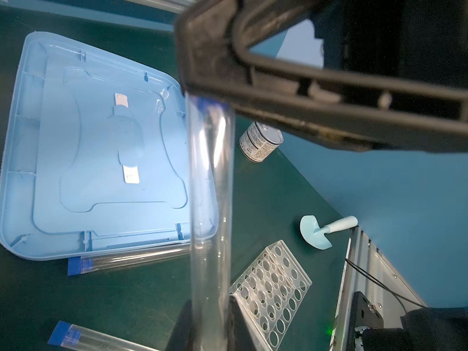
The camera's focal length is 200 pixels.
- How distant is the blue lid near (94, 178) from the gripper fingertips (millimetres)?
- 213 mm.
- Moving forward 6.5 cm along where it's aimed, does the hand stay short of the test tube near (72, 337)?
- No.
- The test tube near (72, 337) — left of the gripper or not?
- Yes.
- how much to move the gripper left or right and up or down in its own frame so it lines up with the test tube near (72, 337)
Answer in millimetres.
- Left 115 mm; down 89 mm.
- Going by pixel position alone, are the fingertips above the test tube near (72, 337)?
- Yes.
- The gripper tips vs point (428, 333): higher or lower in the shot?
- Higher.
